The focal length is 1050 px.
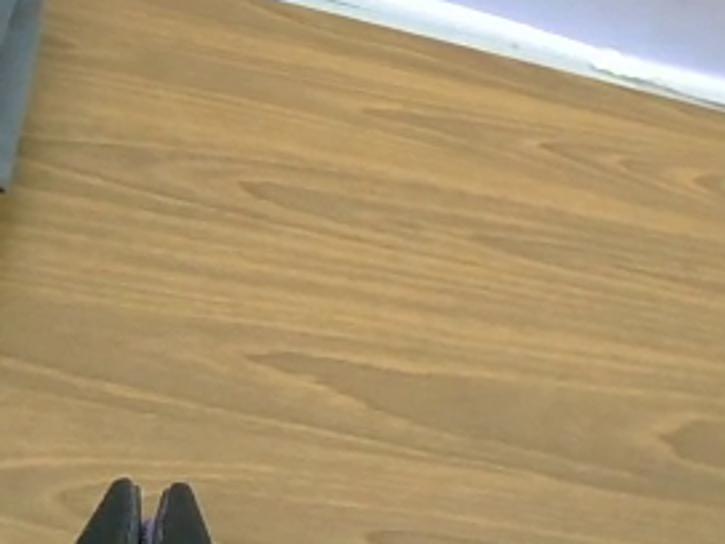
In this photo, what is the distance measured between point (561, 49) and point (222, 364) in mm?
324

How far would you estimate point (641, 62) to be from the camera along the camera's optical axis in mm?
661

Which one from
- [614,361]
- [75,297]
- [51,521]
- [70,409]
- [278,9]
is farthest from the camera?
[278,9]

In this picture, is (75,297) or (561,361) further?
(561,361)

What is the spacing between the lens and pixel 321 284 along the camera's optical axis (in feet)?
1.53

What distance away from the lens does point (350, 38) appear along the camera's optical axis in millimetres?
578

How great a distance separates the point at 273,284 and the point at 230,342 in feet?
0.13

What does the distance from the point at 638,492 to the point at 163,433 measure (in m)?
0.20

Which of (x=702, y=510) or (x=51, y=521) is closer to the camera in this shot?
(x=51, y=521)

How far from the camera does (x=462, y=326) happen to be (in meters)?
0.48

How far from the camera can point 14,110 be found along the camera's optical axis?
390mm

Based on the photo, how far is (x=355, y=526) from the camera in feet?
1.30

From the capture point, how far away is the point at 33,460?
1.196 feet

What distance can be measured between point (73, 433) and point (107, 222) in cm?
10.5

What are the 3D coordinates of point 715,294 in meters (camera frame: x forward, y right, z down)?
(0.552, 0.173, 0.013)

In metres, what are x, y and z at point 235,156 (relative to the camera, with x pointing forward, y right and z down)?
(0.494, -0.060, -0.054)

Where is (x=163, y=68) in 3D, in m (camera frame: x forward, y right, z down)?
(0.513, -0.098, -0.099)

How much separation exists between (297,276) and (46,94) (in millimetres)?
144

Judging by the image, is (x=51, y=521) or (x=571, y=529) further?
(x=571, y=529)

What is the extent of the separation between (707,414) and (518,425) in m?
0.10

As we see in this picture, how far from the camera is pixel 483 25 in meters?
0.63

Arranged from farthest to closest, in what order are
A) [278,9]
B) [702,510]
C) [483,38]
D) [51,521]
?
[483,38]
[278,9]
[702,510]
[51,521]

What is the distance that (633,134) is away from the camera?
2.000 feet
